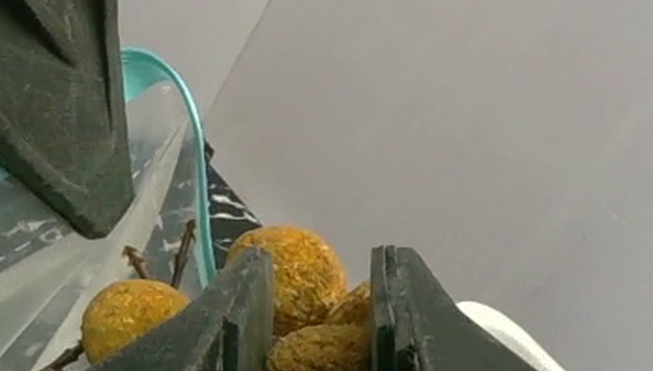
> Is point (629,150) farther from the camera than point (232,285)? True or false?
True.
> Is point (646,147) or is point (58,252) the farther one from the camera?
Point (646,147) is further away.
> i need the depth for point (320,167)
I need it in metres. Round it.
I'd say 0.82 m.
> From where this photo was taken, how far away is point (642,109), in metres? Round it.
I'd estimate 0.63 m.
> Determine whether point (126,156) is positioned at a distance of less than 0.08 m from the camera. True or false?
False.
